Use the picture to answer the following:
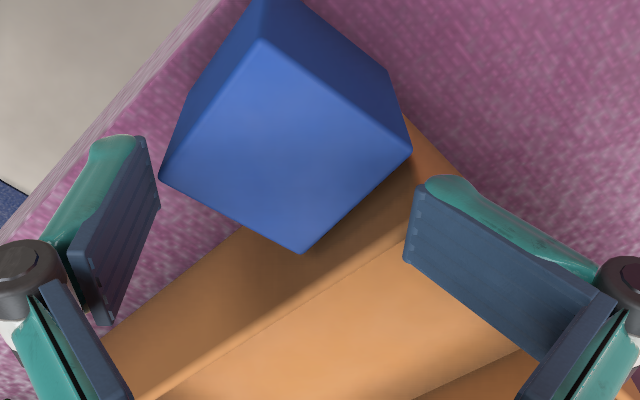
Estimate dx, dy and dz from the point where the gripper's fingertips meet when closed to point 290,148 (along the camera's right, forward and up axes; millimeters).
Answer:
(-5, -11, 7)

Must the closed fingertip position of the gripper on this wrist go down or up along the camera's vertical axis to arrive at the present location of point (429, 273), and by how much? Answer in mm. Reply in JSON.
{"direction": "down", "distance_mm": 24}

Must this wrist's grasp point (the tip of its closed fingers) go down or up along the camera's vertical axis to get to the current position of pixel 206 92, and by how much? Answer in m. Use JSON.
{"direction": "up", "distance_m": 0.023}

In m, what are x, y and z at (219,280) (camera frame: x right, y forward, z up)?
(-0.040, 0.192, -0.032)

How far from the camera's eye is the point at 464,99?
0.571 ft

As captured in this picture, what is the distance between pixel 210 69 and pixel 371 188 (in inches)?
2.41

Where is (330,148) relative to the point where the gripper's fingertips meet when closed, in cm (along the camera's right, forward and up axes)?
(0.5, -1.0, 0.7)

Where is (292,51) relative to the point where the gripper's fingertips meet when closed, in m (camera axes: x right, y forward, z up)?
(-0.004, -0.022, 0.029)

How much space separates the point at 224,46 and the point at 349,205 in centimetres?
6.2

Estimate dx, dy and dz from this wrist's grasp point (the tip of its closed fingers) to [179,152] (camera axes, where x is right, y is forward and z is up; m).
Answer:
(-0.034, -0.011, 0.006)

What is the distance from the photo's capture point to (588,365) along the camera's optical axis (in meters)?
0.079

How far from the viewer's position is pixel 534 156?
0.191m

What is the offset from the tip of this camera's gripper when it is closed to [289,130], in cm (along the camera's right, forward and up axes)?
(-0.5, -1.4, 1.2)

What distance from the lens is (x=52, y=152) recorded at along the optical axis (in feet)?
3.750

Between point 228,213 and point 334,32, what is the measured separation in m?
0.065

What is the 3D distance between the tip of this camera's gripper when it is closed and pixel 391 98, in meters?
0.035

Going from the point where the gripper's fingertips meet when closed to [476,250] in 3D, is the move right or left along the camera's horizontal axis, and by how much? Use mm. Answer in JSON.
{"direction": "right", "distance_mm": 37}

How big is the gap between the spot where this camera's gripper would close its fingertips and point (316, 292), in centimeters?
3.5

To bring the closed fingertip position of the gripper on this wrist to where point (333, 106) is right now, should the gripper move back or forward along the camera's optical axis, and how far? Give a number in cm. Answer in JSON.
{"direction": "back", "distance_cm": 1.8}

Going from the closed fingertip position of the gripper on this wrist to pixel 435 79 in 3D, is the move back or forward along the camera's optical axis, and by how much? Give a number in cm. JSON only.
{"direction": "forward", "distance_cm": 3.3}
